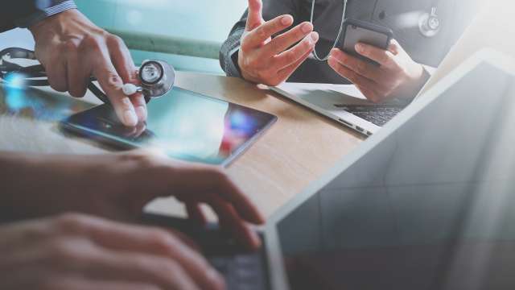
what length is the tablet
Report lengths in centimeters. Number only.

24.0

